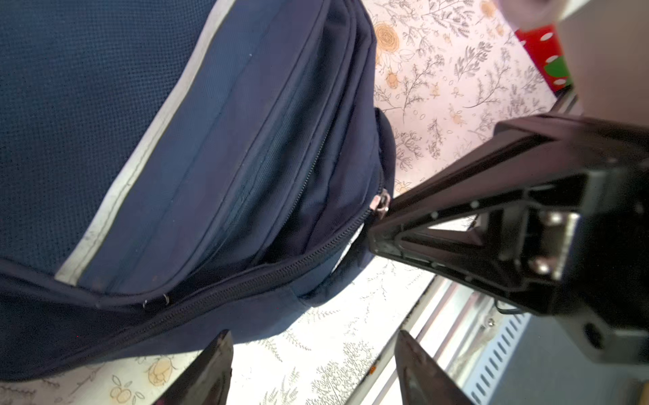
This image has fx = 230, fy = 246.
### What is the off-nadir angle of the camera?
22°

